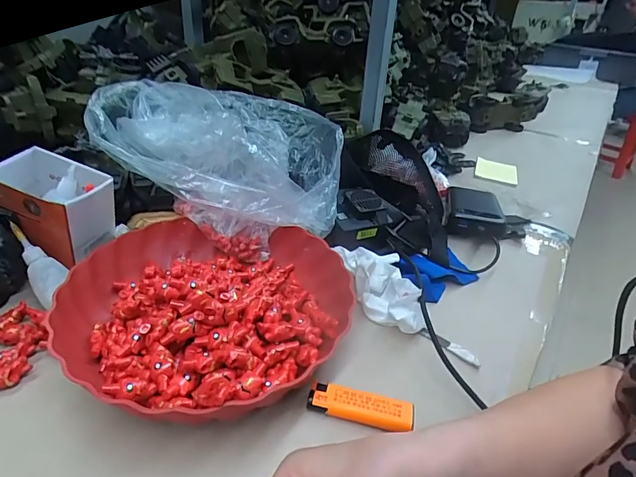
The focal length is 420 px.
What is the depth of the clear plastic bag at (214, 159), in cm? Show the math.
Edge pixels: (83, 117), (339, 178)
True size ≈ 31.4 cm
Apparent size = √((339 − 83)² + (178 − 117)²) = 263 px
Distance = focal length × true size / apparent size = 420 × 31.4 / 263 = 50.1 cm
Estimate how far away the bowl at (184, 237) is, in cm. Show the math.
Edge pixels: (52, 303), (350, 328)
True size ≈ 27.1 cm
Apparent size = √((350 − 52)² + (328 − 303)²) = 299 px
Distance = focal length × true size / apparent size = 420 × 27.1 / 299 = 38.1 cm
